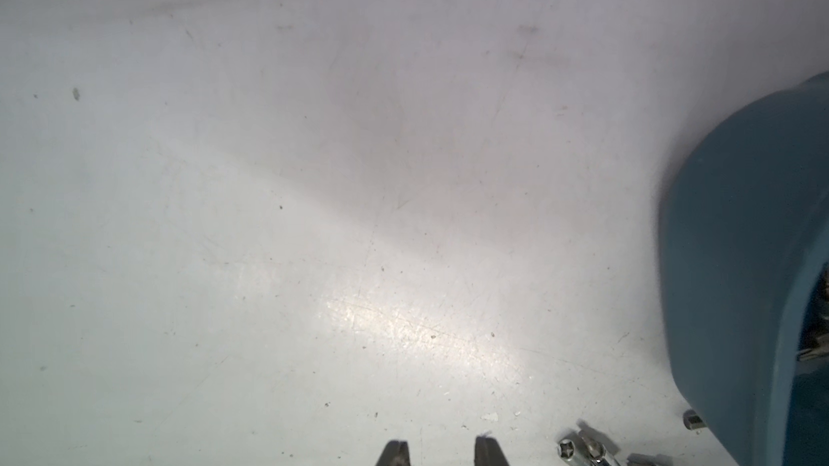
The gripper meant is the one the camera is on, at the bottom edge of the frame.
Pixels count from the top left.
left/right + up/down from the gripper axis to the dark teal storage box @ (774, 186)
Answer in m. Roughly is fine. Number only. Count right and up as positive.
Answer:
[0.10, 0.06]
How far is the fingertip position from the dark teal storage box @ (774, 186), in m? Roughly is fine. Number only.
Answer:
0.12
